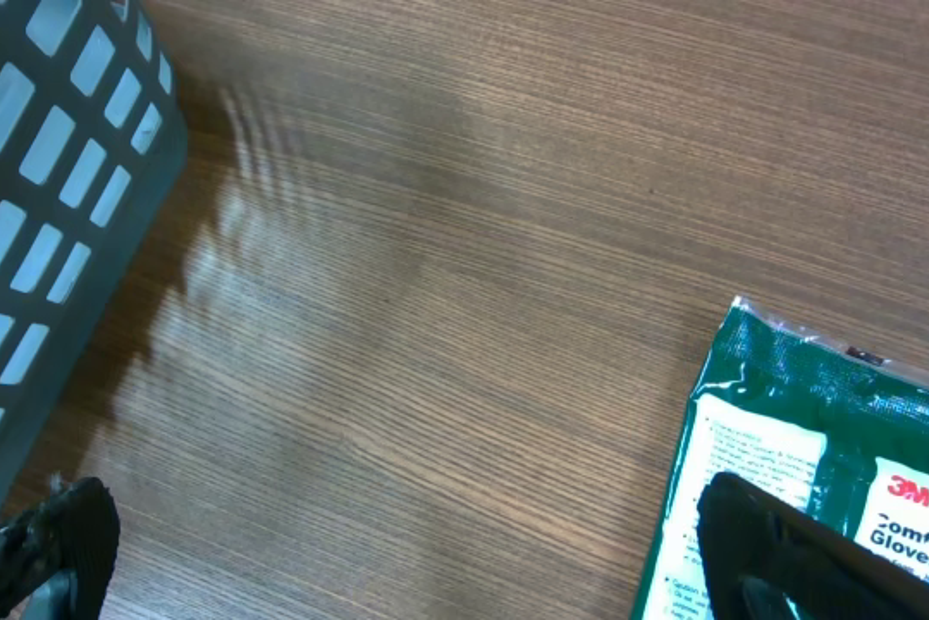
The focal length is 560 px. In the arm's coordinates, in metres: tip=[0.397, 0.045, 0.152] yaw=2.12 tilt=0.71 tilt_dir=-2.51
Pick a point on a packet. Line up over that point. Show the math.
Packet: at (818, 419)
Spot straight below the gripper: (431, 476)
Offset right in the picture ≈ 0.164 m
Offset up in the picture ≈ 0.025 m
Picture right, in the arm's axes = (cos(yaw), sin(yaw)) = (cos(2.12), sin(2.12)) = (-0.522, 0.853)
Picture up, in the arm's axes = (-sin(yaw), cos(yaw)) = (-0.853, -0.522)
Move = offset right * picture right + offset up * picture up = 0.164 * (-0.522, 0.853) + 0.025 * (-0.853, -0.522) = (-0.107, 0.127) m
Target = tip + move = (0.397, 0.045) + (-0.107, 0.127) = (0.290, 0.172) m
Distance to move = sqrt((-0.107)^2 + 0.127^2) = 0.166 m
Already lined up (within 0.02 m)? 0.166 >= 0.02, so no
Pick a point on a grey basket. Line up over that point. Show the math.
Grey basket: at (23, 130)
Spot straight below the gripper: (431, 476)
Offset right in the picture ≈ -0.131 m
Offset up in the picture ≈ 0.110 m
Picture right, in the arm's axes = (cos(yaw), sin(yaw)) = (cos(2.12), sin(2.12)) = (-0.522, 0.853)
Picture up, in the arm's axes = (-sin(yaw), cos(yaw)) = (-0.853, -0.522)
Move = offset right * picture right + offset up * picture up = -0.131 * (-0.522, 0.853) + 0.110 * (-0.853, -0.522) = (-0.025, -0.169) m
Target = tip + move = (0.397, 0.045) + (-0.025, -0.169) = (0.372, -0.124) m
Distance to move = sqrt((-0.025)^2 + (-0.169)^2) = 0.171 m
Already lined up (within 0.02 m)? 0.171 >= 0.02, so no
